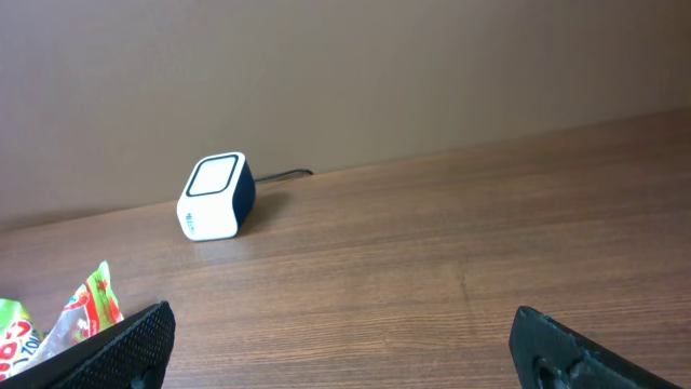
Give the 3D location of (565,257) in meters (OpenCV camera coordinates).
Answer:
(0.211, 0.061, 0.330)

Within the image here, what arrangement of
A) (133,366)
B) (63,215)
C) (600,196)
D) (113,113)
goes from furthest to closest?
(63,215) → (113,113) → (600,196) → (133,366)

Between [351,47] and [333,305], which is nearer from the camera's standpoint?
[333,305]

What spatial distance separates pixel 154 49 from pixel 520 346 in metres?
0.63

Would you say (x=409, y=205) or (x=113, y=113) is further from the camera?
(x=113, y=113)

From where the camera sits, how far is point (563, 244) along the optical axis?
0.34 meters

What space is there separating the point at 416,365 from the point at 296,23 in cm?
47.4

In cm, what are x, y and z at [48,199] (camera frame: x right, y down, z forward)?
(-59.2, 1.2, 69.8)

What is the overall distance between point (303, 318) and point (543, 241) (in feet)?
0.83

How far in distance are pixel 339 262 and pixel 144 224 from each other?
408mm

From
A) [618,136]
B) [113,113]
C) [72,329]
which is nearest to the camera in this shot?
[72,329]

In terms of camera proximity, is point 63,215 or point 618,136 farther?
point 63,215

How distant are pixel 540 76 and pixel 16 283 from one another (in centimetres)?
85.9

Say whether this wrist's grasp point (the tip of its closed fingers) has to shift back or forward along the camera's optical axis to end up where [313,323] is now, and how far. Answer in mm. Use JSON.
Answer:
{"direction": "forward", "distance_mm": 233}

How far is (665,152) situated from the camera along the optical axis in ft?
1.46

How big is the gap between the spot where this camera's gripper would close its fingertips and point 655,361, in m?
0.26

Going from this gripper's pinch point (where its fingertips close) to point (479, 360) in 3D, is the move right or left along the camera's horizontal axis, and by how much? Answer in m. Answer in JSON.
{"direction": "right", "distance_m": 0.103}

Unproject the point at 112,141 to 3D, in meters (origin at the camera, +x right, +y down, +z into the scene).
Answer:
(-0.415, -0.094, 0.628)

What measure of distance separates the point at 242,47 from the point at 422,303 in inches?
17.82

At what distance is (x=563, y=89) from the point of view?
21.22 inches

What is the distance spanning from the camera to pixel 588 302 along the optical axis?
282mm

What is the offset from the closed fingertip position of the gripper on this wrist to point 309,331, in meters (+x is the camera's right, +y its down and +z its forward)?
(-0.030, 0.092, 0.226)

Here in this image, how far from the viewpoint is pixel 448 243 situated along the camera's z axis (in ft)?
1.26

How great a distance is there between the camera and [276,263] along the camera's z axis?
0.43 meters

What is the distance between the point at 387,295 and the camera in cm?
33.9

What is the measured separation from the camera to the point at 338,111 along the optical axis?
1.899 ft

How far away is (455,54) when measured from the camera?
52.4cm
